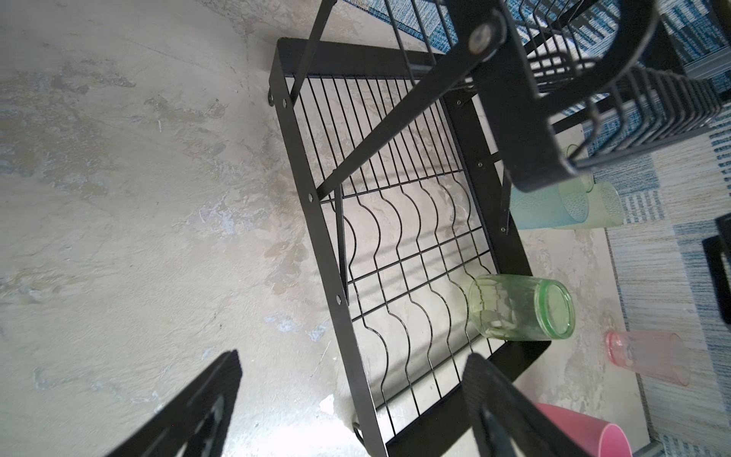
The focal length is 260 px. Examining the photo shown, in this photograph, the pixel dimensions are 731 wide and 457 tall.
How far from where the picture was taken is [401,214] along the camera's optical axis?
0.337 m

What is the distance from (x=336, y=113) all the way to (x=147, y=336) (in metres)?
0.307

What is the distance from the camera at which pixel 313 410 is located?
0.869 feet

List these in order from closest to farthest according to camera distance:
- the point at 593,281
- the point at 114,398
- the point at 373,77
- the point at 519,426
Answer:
the point at 519,426 < the point at 114,398 < the point at 373,77 < the point at 593,281

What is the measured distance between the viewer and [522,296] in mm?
299

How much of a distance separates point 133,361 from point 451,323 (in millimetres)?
341

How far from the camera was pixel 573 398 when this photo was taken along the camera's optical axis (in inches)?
17.81

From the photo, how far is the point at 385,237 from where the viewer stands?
0.319 m

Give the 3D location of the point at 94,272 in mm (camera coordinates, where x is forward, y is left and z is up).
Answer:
(214, 215, -41)

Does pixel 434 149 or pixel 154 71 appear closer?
pixel 154 71

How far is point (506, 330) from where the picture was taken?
1.046 feet

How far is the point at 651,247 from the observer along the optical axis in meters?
0.599

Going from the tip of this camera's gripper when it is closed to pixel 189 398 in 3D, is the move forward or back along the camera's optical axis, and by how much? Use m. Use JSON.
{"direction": "back", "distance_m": 0.023}

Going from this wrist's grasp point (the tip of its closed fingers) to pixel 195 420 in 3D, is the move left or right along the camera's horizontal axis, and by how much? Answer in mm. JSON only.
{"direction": "left", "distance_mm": 41}

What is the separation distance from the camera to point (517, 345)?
36.6cm

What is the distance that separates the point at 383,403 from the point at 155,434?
0.895 ft

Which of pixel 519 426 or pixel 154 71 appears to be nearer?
pixel 519 426

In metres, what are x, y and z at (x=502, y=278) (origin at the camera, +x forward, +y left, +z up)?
(0.334, -0.199, -0.071)

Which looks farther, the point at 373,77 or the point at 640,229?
the point at 640,229

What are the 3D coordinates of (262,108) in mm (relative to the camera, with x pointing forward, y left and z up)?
(308, 107, 126)

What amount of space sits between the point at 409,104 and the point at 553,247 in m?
0.567

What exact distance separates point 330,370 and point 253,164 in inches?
9.08

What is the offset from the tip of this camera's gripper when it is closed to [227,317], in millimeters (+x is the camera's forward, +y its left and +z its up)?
(155, 119, -37)

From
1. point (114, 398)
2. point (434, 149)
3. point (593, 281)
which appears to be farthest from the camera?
point (593, 281)

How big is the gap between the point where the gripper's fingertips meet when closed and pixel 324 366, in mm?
211

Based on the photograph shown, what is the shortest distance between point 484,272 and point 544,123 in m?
0.351

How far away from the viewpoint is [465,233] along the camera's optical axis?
383mm
